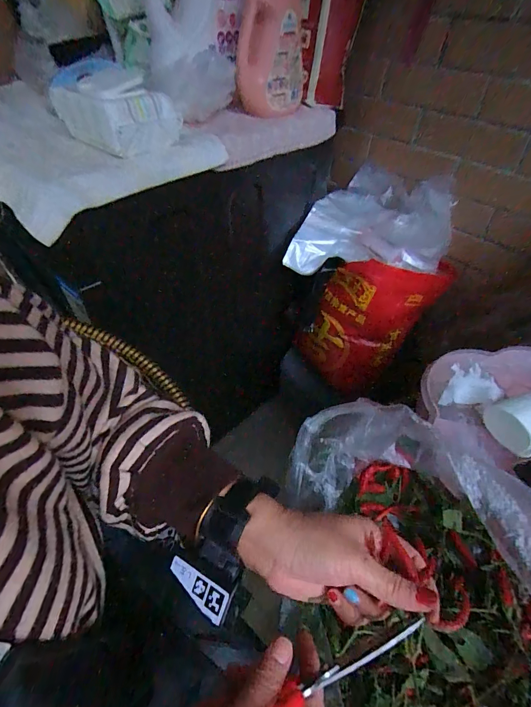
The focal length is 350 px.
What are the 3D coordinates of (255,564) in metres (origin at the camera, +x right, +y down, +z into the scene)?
(-0.008, 0.167, 0.275)

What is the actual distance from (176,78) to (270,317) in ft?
1.587

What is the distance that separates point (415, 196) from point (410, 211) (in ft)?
0.103

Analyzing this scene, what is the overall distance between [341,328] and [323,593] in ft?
1.952

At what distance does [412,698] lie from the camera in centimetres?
27.7

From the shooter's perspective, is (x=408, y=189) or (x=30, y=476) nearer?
(x=30, y=476)

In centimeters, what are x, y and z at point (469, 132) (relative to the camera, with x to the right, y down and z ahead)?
(38.9, -42.3, 66.3)

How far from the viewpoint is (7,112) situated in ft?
1.962

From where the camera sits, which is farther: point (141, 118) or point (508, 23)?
point (508, 23)

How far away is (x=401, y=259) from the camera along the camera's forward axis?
2.251 ft

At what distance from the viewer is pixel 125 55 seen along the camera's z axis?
63.7 cm

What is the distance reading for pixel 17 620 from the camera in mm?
167

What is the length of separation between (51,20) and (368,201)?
763 millimetres

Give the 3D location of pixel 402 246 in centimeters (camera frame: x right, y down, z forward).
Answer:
(28.6, -22.3, 72.1)

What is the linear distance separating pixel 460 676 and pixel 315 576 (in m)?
0.145

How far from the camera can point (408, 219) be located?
2.441 feet

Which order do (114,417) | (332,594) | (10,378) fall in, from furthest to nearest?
(114,417) > (332,594) > (10,378)

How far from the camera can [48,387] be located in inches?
8.03

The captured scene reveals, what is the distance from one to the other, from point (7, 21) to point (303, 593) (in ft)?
3.400

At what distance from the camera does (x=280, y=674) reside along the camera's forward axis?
0.746 ft

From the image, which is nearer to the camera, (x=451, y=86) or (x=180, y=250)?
(x=180, y=250)

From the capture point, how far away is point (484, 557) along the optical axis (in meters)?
0.337

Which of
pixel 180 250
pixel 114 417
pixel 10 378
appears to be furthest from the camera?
pixel 180 250
